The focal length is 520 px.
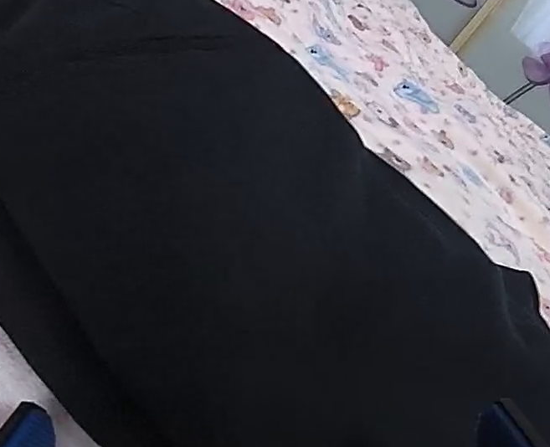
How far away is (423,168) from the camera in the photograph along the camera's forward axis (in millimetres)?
388

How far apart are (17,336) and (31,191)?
39 millimetres

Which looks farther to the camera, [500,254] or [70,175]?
[500,254]

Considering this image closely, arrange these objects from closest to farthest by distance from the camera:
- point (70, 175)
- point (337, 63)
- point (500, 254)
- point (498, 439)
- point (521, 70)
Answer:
point (498, 439) → point (70, 175) → point (500, 254) → point (337, 63) → point (521, 70)

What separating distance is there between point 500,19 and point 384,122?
1.906 m

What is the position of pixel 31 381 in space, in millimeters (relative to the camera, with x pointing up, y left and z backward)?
(-34, 54, -101)

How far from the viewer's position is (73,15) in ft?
0.573

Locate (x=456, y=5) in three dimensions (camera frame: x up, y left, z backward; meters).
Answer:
(0.952, -0.779, -1.986)

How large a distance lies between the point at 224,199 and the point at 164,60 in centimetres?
6.9

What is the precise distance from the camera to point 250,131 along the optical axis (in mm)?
186

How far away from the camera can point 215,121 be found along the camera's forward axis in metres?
0.176

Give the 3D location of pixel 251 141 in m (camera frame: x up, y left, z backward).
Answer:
(0.029, 0.008, -0.181)

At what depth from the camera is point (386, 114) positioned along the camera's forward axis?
0.434m

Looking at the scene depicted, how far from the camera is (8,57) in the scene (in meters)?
0.144

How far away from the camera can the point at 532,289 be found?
0.290 meters

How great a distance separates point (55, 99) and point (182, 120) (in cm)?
4.2

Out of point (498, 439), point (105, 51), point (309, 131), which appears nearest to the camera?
point (498, 439)

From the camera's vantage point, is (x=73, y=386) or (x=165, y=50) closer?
(x=73, y=386)

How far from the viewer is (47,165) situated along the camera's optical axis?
0.424 ft

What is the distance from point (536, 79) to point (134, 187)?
2202mm

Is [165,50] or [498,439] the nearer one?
[498,439]

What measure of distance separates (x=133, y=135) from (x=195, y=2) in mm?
126

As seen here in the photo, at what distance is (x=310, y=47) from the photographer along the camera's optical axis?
1.476ft
